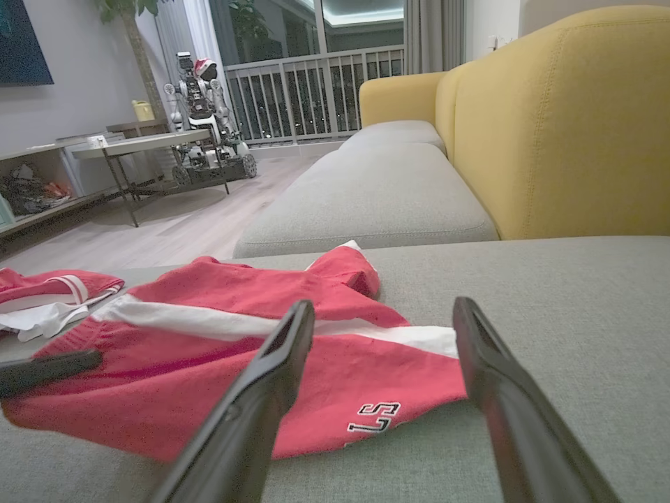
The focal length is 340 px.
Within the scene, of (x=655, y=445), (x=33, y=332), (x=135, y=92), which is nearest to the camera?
(x=655, y=445)

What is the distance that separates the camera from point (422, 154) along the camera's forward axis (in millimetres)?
1286

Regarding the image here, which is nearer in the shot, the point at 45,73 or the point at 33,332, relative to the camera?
the point at 33,332

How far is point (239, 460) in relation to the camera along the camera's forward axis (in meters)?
0.062

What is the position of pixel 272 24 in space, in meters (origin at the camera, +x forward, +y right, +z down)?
(4.026, -0.668, -2.477)

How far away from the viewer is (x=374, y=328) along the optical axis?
0.271 meters

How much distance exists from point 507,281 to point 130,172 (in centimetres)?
355.6

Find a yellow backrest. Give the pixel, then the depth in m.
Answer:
[586,119], 0.512 m

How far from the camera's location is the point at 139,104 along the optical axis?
3171mm

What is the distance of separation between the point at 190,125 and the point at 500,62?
9.304 ft

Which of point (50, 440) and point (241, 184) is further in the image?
point (241, 184)

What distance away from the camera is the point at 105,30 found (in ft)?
10.676

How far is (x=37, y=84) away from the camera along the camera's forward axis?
259.4cm

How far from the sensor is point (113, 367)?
23.8 centimetres

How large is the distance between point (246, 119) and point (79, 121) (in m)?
1.822

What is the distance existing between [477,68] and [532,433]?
129.8 cm

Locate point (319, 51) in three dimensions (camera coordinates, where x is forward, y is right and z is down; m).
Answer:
(3.968, -0.158, -2.181)

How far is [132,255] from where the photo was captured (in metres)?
1.816
